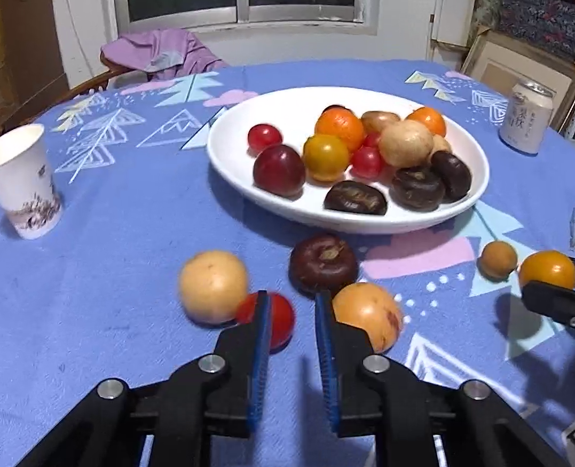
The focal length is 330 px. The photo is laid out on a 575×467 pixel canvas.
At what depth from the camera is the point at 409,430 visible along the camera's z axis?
0.180 ft

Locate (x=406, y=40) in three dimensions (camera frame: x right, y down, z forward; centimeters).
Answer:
(55.0, -89.1, 126.5)

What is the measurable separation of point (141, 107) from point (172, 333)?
15.01 inches

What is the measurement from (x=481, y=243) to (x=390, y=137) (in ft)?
0.364

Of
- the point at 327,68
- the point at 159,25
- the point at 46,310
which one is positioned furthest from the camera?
the point at 159,25

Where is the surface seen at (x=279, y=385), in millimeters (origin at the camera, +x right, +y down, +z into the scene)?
(-4, 78, 155)

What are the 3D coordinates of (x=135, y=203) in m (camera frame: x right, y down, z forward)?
(-0.131, -0.025, 0.262)

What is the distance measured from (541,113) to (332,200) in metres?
0.325

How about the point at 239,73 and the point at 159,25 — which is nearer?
the point at 239,73

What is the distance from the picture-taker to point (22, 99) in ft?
2.495

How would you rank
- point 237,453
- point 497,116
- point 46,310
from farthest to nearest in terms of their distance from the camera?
point 497,116
point 46,310
point 237,453

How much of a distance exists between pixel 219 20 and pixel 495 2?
136.1 centimetres

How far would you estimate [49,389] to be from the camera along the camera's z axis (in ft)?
0.451

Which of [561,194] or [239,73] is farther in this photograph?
[239,73]

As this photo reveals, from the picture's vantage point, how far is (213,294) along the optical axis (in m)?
0.168

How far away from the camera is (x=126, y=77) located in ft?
3.551

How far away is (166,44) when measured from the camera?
88.9 cm

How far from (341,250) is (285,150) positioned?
86 millimetres

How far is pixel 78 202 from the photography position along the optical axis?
0.875 feet

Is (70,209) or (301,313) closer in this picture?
(301,313)

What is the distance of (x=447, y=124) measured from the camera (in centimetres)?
31.1

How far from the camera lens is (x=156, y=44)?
88.7 centimetres

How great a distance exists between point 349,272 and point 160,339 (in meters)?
0.115
